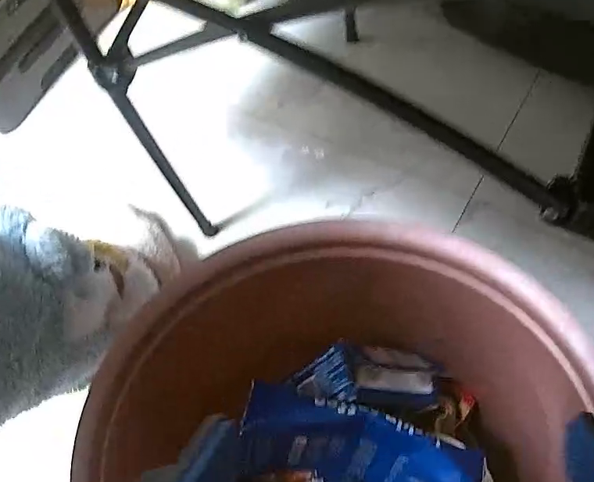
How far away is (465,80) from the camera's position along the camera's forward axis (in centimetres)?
69.8

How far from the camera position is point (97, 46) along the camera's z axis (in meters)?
0.377

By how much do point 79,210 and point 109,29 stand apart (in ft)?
1.752

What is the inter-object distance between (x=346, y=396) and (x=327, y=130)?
50.3 cm

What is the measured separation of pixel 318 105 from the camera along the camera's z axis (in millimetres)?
736

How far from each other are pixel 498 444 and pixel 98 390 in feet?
0.799

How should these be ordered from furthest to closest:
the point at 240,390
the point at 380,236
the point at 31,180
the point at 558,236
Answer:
the point at 31,180, the point at 558,236, the point at 240,390, the point at 380,236

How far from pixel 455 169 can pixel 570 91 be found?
0.841 feet

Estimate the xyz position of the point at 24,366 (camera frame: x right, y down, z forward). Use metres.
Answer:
(-0.217, 0.087, 0.323)

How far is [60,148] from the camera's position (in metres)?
0.865

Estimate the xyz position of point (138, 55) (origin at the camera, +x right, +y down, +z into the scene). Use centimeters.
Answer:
(-13.7, -15.4, 36.8)

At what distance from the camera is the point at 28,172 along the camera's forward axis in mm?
866

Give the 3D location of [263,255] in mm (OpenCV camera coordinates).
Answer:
(-16, 7, 234)

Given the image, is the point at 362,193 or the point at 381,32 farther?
the point at 381,32

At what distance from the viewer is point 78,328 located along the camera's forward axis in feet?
1.257

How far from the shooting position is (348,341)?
0.292 m

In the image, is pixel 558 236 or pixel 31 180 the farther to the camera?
pixel 31 180

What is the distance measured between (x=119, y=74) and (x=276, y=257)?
0.266m

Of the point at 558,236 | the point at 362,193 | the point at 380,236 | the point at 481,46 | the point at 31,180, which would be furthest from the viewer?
the point at 31,180

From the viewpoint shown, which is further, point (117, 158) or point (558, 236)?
point (117, 158)

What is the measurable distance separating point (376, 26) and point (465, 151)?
0.660 metres

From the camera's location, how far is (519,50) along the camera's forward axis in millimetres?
680

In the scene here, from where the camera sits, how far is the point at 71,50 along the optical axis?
100.0 cm
